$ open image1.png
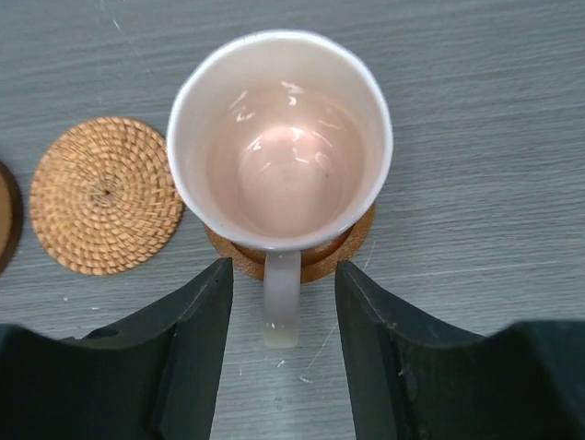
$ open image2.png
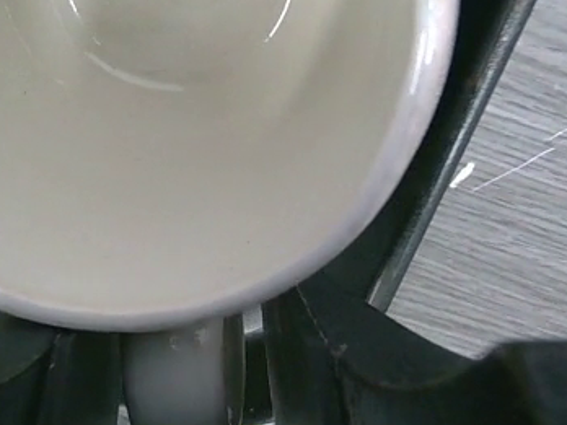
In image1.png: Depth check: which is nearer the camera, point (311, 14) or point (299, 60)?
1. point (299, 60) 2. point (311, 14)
1.
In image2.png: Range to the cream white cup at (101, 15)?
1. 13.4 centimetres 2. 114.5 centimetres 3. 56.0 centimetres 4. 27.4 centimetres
1.
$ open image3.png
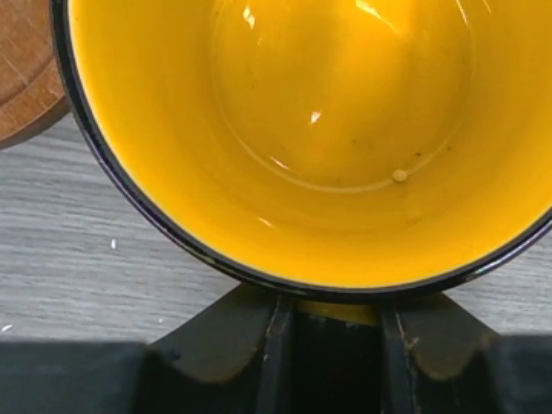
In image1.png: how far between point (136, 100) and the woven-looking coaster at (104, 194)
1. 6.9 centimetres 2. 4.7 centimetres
1.
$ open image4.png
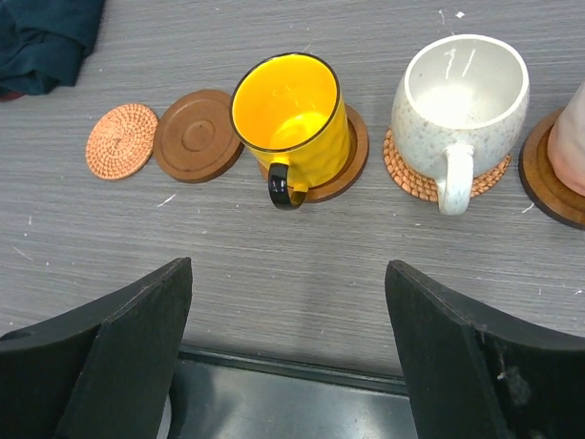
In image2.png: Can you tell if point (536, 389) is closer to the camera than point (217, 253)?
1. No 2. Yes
2.
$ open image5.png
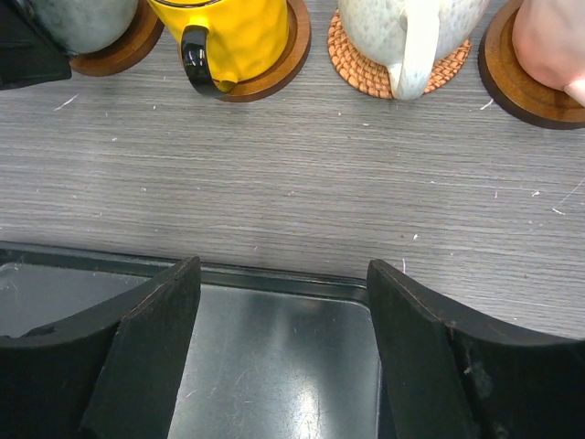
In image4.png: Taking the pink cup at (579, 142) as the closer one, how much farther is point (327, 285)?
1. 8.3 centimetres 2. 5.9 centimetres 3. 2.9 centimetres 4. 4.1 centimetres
1.
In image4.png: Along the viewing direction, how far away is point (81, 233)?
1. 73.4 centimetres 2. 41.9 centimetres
2.
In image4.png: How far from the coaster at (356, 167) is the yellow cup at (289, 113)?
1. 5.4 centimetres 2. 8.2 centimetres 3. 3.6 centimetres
2.
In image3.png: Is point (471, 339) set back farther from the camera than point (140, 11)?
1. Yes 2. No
2.
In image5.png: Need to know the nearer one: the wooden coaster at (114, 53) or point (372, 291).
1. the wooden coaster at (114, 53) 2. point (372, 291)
2.
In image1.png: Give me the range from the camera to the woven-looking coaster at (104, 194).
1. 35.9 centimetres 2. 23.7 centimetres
2.
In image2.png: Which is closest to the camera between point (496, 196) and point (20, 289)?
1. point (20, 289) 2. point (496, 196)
1.
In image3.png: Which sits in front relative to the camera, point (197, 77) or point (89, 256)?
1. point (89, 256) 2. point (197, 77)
2.
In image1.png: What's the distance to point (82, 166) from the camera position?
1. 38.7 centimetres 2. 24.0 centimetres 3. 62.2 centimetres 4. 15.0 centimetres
2.
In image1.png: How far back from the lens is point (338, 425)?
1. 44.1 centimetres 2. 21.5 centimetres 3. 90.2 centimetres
2.
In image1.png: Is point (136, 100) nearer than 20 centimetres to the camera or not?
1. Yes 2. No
2.
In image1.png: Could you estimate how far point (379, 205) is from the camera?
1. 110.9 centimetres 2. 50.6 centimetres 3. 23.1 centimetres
3.
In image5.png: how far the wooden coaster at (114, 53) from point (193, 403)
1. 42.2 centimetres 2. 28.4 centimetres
2.
